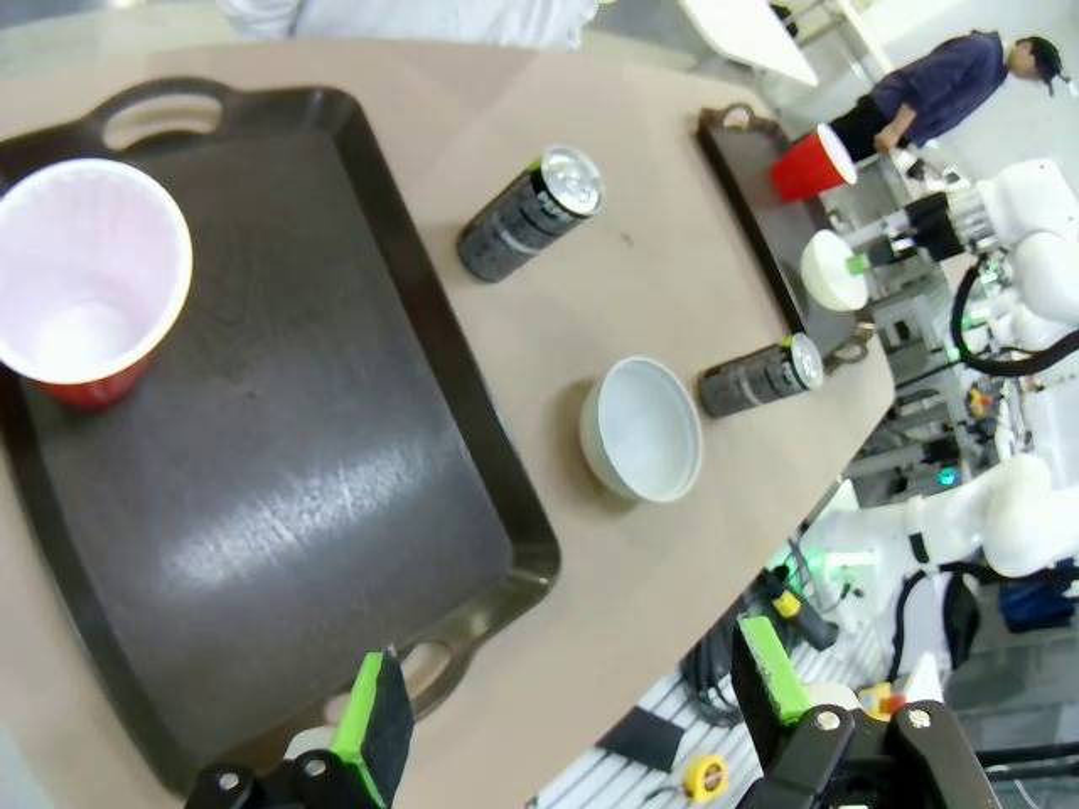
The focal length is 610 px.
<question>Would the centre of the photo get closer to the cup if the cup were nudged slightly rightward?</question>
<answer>yes</answer>
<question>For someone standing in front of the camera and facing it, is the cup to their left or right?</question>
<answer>right</answer>
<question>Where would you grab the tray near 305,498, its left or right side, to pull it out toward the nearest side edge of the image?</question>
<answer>left</answer>
